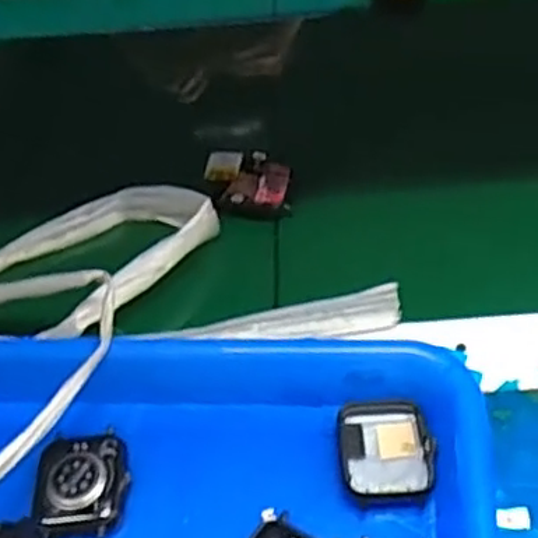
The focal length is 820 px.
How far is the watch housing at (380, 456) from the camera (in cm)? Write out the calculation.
Endpoints: (338, 451), (433, 451)
Real size ≈ 3.9 cm
Size in the image = 433 − 338 = 95 px
Depth = focal length × real size ÷ size in the image = 820 × 3.9 ÷ 95 = 33.7 cm
